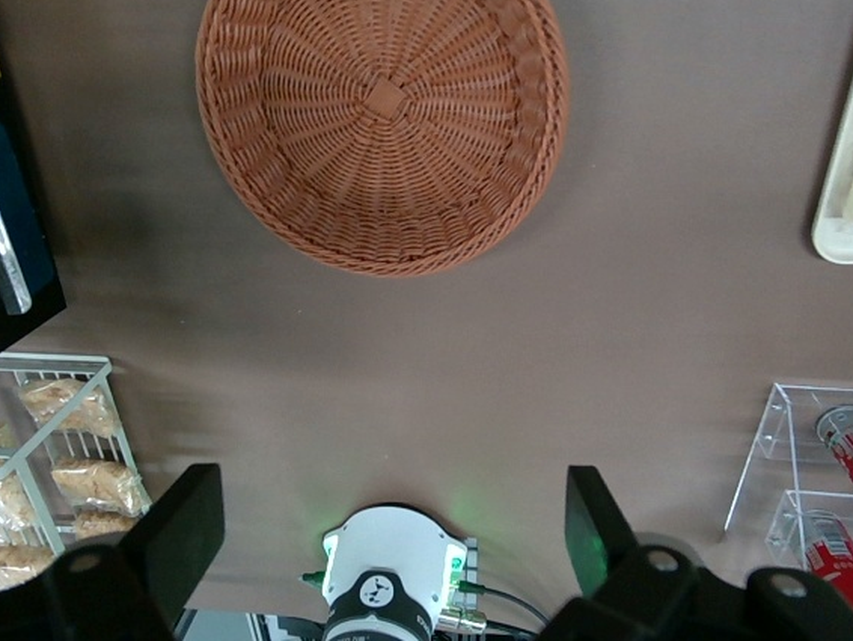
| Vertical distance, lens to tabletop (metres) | 0.52 |
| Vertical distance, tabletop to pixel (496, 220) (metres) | 0.06 |
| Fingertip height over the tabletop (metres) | 0.40 |
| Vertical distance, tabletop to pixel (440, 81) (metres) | 0.02 |
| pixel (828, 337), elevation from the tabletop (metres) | 0.00 |
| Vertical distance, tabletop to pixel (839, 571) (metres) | 0.14 |
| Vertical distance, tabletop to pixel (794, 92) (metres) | 0.00 |
